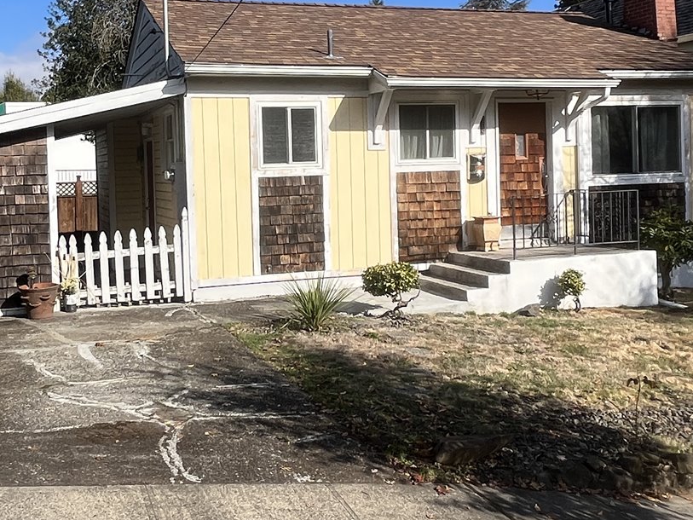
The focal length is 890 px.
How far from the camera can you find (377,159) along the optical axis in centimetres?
1342

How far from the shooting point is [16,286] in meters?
11.2

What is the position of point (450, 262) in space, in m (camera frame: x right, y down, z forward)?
(1.55, 0.01, 13.84)

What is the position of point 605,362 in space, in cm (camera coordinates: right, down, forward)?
(273, 107, 991)

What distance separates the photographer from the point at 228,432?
6.63 metres

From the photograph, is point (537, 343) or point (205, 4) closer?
point (537, 343)

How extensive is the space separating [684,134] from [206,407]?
37.8 feet

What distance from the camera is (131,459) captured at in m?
5.93

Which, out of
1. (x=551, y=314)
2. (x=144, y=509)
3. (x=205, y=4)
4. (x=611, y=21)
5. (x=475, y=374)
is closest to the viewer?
(x=144, y=509)

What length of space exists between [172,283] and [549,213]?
6.37 meters

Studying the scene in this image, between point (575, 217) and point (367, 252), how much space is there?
3519 millimetres

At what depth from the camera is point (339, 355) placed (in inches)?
372

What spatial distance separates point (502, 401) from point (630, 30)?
12847 mm

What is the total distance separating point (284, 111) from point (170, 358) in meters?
5.09

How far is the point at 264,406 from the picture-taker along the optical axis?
7.39 meters

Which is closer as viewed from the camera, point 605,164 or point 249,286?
point 249,286

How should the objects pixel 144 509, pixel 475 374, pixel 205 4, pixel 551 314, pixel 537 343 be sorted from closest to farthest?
1. pixel 144 509
2. pixel 475 374
3. pixel 537 343
4. pixel 551 314
5. pixel 205 4

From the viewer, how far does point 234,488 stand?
5602 mm

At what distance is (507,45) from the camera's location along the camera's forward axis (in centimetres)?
1542

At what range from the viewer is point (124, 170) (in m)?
16.1

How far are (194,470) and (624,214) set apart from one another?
11175 mm

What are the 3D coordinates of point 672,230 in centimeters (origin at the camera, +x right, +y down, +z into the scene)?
(513, -51, 1471)

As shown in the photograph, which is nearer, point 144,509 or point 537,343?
point 144,509
